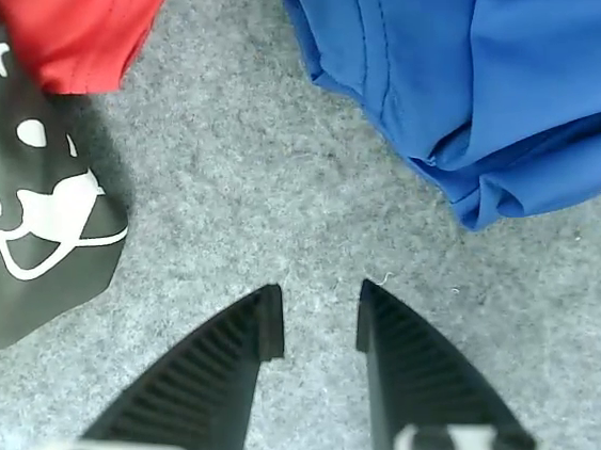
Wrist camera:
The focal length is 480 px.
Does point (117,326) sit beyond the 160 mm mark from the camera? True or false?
true

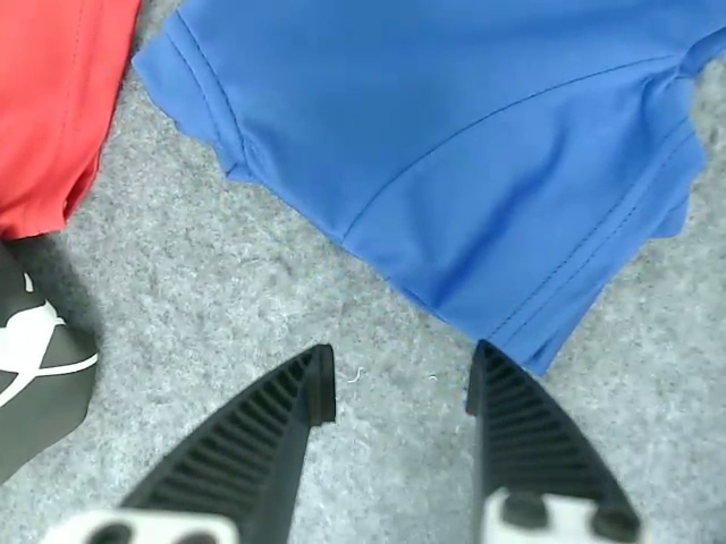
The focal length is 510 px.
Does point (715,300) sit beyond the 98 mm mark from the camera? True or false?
true

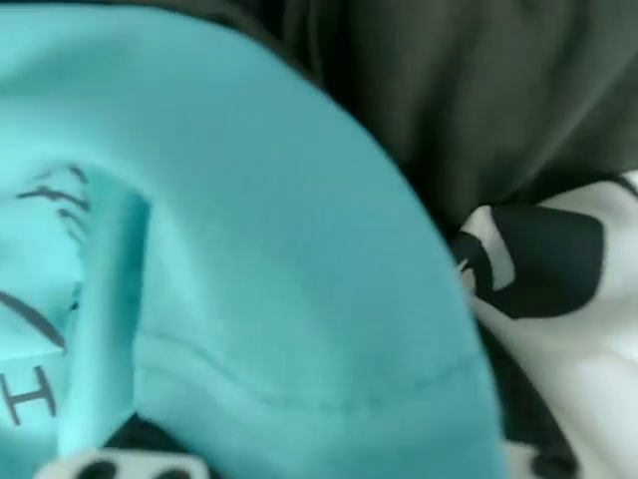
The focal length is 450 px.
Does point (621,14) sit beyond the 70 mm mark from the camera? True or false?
true

